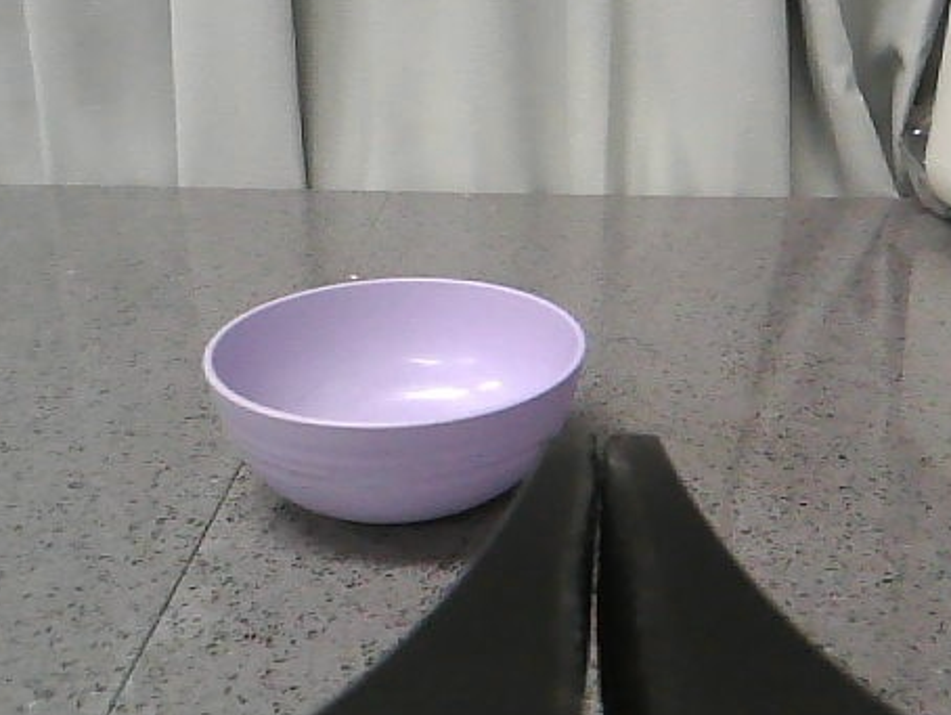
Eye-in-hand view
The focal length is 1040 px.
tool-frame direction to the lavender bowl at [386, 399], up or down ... down
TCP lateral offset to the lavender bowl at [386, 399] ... 8.6 cm to the left
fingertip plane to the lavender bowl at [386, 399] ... 27.7 cm
